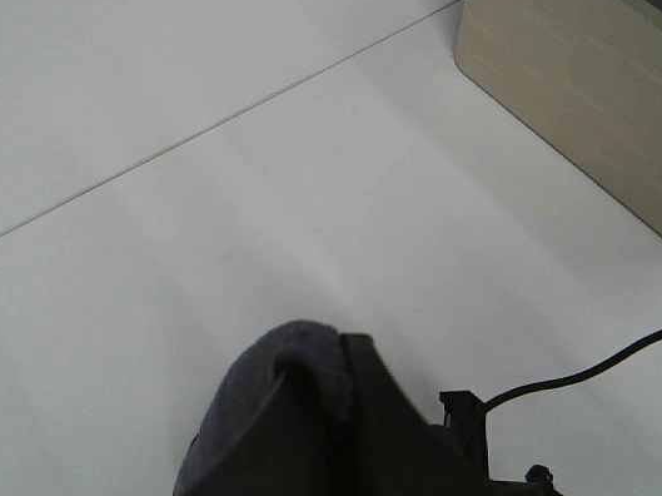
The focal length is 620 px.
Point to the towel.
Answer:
(255,385)

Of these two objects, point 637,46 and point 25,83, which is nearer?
point 637,46

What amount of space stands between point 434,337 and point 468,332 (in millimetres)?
28

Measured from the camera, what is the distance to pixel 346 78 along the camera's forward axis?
2.042ft

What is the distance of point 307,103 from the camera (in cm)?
60.6

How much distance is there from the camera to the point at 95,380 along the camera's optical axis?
18.88 inches

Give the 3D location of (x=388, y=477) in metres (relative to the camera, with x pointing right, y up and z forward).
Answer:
(0.007, -0.027, 0.073)

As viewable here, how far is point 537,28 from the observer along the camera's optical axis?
510 mm

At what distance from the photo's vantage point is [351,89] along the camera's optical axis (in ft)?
2.02

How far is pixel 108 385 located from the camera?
478 mm

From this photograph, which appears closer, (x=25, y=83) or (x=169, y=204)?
(x=169, y=204)

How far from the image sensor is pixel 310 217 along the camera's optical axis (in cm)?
54.9

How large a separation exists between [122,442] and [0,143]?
30.5 centimetres

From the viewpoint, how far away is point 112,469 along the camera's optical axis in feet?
1.49

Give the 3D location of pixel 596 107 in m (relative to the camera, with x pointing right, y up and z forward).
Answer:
(0.221, 0.117, 0.512)

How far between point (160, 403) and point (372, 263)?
20.2 cm

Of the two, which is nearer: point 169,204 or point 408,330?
point 408,330

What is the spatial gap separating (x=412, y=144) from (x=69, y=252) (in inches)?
12.70
